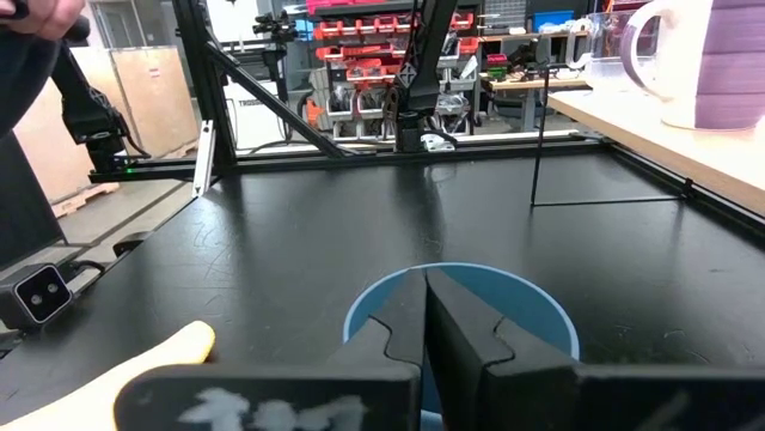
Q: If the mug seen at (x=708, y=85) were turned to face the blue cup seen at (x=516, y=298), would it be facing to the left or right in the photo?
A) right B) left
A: B
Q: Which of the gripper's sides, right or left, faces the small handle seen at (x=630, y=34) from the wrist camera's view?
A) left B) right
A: B
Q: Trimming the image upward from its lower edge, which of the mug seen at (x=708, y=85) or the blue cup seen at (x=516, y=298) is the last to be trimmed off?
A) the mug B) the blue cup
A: A
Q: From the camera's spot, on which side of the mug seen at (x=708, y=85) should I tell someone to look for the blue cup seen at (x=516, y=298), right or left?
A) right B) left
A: B
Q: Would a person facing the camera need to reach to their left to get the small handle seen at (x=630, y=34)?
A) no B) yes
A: B
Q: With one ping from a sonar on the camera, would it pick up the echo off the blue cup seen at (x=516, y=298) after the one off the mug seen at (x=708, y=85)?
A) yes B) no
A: B
